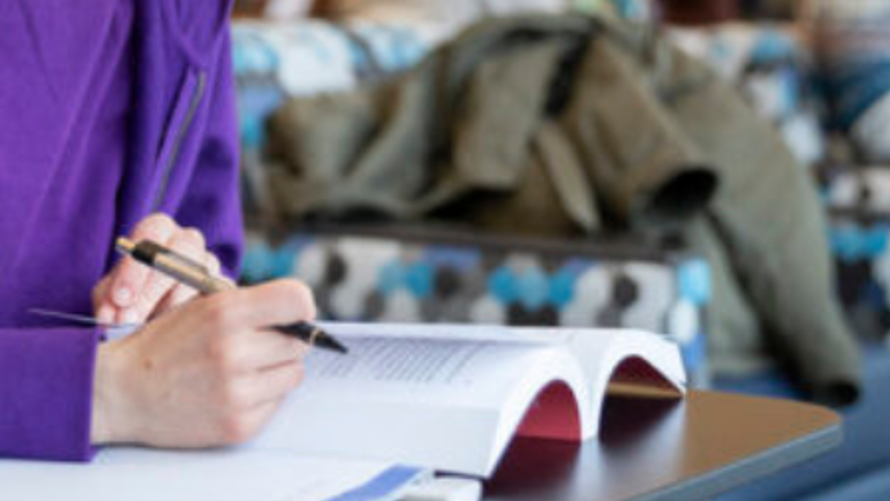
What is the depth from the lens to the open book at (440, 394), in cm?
128.9
